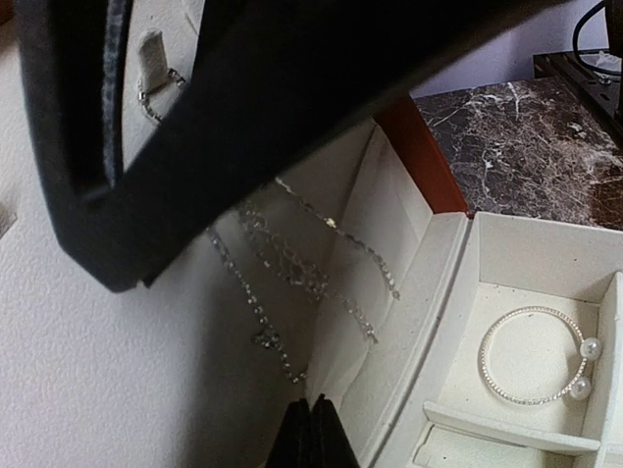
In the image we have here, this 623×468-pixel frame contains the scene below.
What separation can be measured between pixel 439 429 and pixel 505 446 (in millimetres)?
35

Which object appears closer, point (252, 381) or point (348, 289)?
point (252, 381)

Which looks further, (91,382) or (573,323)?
(573,323)

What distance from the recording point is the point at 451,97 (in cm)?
34.9

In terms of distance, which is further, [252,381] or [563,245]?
[563,245]

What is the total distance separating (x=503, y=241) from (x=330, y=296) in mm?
101

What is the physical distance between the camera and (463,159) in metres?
0.268

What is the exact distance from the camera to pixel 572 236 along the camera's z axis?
0.396 ft

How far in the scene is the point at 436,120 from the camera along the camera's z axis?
0.327 meters

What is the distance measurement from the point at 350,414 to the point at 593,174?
0.252 meters

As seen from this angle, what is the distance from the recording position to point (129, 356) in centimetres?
6.6

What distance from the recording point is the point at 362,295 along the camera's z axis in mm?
117

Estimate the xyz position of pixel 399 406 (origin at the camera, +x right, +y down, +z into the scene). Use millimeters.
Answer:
(31, 60, 104)

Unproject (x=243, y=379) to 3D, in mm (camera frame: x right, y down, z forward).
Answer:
(-18, 40, 85)

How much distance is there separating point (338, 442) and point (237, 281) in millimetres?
47

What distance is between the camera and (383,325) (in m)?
0.127

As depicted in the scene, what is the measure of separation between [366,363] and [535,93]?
1.157ft

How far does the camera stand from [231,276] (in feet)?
0.274

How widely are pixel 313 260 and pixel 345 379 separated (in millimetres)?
46

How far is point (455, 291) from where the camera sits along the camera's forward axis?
0.450 ft

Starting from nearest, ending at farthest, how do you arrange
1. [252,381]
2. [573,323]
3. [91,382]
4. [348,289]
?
[91,382]
[252,381]
[348,289]
[573,323]

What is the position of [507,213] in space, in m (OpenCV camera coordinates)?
(0.140, -0.015, 0.212)

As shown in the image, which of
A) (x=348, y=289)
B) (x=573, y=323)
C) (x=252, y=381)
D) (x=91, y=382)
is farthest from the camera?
(x=573, y=323)
